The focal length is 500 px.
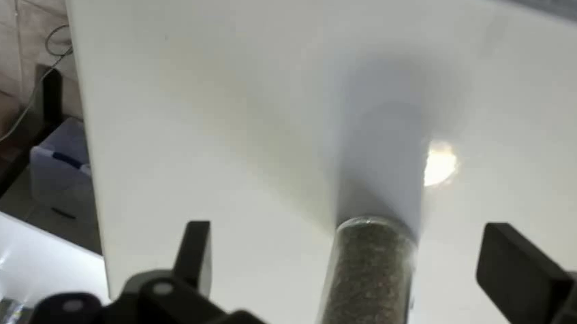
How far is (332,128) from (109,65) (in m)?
0.105

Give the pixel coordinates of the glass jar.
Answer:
(370,286)

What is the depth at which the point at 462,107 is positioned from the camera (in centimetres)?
19.8

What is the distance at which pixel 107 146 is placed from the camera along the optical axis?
26.6cm

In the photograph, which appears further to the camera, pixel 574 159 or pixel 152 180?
pixel 152 180

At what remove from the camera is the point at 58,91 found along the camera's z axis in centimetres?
226.4

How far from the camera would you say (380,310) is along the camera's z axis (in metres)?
0.224

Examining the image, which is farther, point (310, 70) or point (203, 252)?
point (310, 70)

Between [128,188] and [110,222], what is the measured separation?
48 millimetres

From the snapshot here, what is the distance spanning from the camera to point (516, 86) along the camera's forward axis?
186mm

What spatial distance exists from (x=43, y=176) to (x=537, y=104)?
2.432m

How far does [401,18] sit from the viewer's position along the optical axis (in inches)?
6.98

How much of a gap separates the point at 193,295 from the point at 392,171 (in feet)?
0.462

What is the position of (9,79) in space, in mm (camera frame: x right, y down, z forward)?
(-1328, -391, 2308)

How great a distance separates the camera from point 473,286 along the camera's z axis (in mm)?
279

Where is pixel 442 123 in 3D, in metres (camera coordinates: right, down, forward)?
(0.061, -0.015, 0.205)

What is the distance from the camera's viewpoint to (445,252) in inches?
10.42

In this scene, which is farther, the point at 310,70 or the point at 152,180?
the point at 152,180
